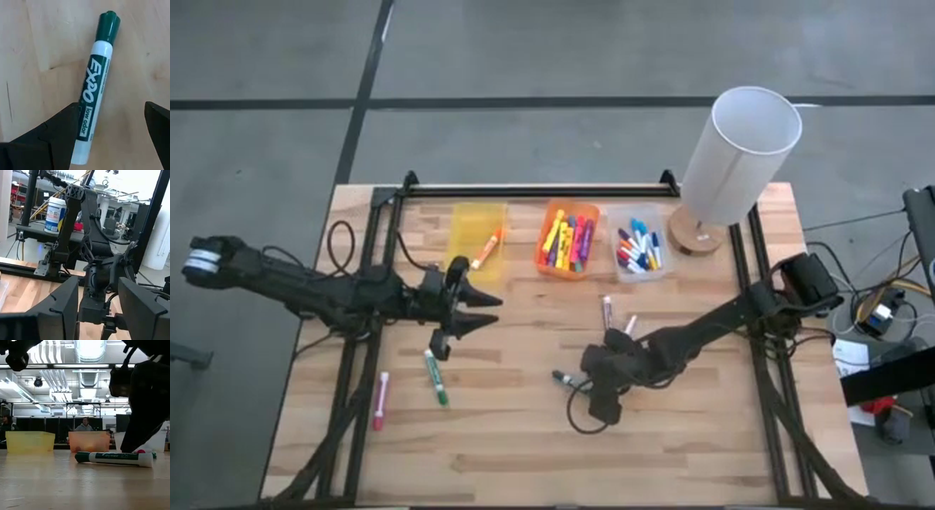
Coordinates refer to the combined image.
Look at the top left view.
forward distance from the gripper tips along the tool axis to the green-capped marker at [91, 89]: 5 millimetres
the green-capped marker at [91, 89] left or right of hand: Left
